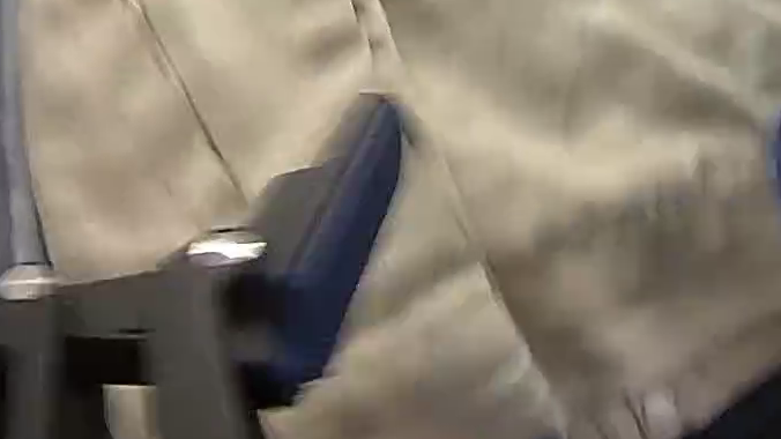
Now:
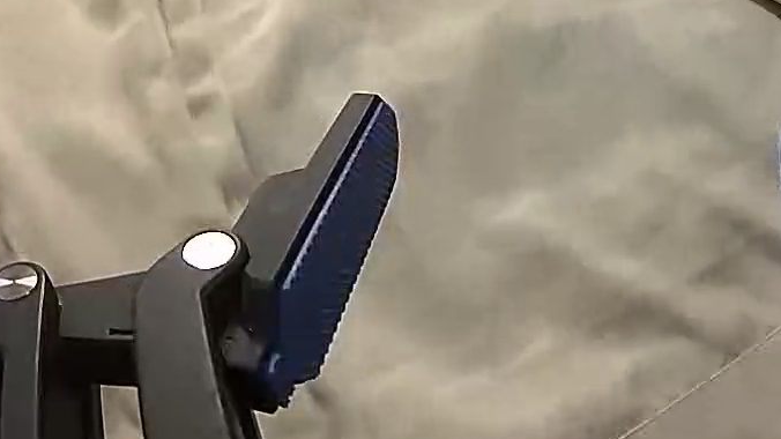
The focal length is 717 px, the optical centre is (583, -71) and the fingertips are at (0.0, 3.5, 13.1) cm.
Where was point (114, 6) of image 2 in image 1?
out of view
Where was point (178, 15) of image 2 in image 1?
out of view
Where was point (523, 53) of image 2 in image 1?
out of view
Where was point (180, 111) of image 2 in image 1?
out of view
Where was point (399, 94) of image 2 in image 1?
out of view
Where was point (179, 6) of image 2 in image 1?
out of view
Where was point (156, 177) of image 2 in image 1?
out of view
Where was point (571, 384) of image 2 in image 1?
[641, 157]
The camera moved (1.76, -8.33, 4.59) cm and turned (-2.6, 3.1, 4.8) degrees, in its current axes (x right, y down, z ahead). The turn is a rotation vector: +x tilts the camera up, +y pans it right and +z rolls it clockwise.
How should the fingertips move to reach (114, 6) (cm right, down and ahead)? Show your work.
In image 1: out of view, so can't triangulate
Depth by eye ≈ 24.7 cm
Right of the camera ≈ -19.3 cm
Down from the camera ≈ 3.2 cm
Offset = (right, down, depth) - fingertips = (-19.3, 3.2, 24.7) - (0.0, 3.5, 13.1) = (-19.3, -0.3, 11.6) cm
Between the fingers? no
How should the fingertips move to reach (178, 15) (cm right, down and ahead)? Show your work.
In image 1: out of view, so can't triangulate
Depth by eye ≈ 25.7 cm
Right of the camera ≈ -16.5 cm
Down from the camera ≈ 3.5 cm
Offset = (right, down, depth) - fingertips = (-16.5, 3.5, 25.7) - (0.0, 3.5, 13.1) = (-16.5, 0.0, 12.6) cm
Between the fingers? no
